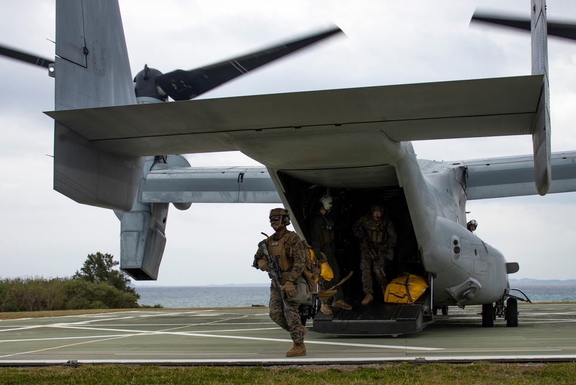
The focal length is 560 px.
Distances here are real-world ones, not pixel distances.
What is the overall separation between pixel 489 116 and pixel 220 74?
3685 millimetres

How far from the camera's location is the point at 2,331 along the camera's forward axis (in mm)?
9176

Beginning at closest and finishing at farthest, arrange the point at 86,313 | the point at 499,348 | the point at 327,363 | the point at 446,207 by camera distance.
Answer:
1. the point at 327,363
2. the point at 499,348
3. the point at 446,207
4. the point at 86,313

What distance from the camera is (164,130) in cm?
579

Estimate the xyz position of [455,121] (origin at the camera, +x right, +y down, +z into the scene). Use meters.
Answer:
(1.60, -0.68, 5.32)

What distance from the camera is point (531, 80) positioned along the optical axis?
4.66 meters

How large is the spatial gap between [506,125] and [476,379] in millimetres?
2480

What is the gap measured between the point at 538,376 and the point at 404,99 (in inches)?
98.8

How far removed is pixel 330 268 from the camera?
8.21 metres

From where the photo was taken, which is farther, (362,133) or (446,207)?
(446,207)

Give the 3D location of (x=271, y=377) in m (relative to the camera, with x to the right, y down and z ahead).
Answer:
(-0.13, 1.44, 4.34)

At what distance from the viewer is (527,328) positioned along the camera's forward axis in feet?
28.3

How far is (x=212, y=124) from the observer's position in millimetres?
5620

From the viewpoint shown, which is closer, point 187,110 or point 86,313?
point 187,110

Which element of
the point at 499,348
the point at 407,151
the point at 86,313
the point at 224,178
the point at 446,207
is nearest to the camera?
the point at 499,348

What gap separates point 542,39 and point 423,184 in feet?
8.85

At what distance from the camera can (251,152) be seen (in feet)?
21.1

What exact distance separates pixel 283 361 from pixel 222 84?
13.3 ft

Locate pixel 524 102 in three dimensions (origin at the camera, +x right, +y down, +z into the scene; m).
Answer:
(2.11, -0.80, 4.95)

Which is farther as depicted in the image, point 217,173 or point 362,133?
point 217,173

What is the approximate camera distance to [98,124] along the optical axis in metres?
5.64

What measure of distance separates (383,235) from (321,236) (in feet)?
2.94

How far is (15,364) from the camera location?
5.08 m
